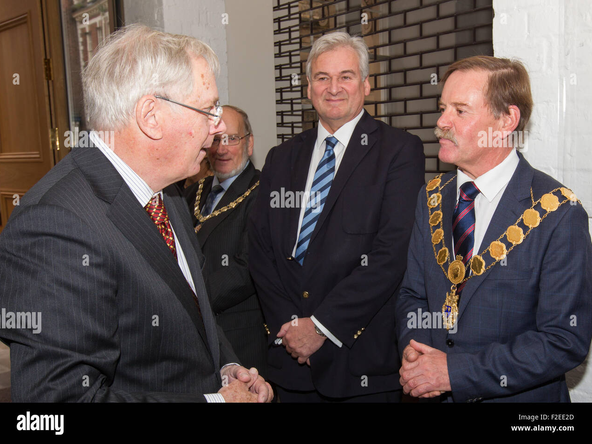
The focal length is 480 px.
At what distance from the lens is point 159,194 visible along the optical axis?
155 cm

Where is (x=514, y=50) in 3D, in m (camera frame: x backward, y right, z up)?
(-2.04, 0.92, 0.72)

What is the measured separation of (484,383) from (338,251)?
2.68ft

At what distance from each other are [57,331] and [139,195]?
17.8 inches

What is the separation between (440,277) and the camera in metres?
1.74

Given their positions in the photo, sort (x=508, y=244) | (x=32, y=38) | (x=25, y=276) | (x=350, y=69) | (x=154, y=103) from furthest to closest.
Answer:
(x=32, y=38)
(x=350, y=69)
(x=508, y=244)
(x=154, y=103)
(x=25, y=276)

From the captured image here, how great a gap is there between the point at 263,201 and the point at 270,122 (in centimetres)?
227

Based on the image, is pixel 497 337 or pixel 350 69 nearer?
pixel 497 337

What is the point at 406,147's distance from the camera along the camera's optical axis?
2227mm

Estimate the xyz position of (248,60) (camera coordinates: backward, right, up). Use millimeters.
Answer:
(-4378, -432, 1459)

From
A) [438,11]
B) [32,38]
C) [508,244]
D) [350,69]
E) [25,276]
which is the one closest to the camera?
[25,276]

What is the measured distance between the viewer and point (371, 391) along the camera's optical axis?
211 centimetres

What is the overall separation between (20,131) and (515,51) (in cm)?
461

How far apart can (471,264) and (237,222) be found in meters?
1.37

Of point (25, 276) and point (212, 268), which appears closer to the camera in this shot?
point (25, 276)

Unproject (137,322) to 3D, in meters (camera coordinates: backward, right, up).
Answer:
(-1.22, -0.40, -0.25)

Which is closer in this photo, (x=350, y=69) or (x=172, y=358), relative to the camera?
(x=172, y=358)

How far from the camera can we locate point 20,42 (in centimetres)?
459

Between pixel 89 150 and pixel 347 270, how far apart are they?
120cm

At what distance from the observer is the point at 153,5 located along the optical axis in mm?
4030

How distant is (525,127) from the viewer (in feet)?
6.38

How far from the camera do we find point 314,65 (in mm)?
2375

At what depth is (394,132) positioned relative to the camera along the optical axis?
2.29 meters
